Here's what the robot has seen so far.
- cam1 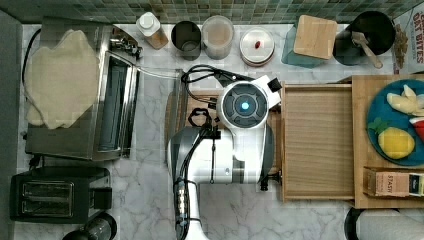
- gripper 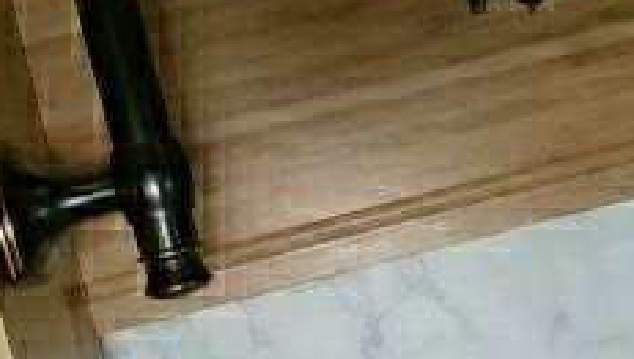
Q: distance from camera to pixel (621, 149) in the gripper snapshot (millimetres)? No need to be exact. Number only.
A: 362
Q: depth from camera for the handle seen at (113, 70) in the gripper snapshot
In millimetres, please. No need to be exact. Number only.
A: 303
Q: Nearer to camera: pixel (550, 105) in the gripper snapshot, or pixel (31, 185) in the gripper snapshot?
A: pixel (31, 185) in the gripper snapshot
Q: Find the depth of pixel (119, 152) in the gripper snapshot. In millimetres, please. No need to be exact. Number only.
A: 302
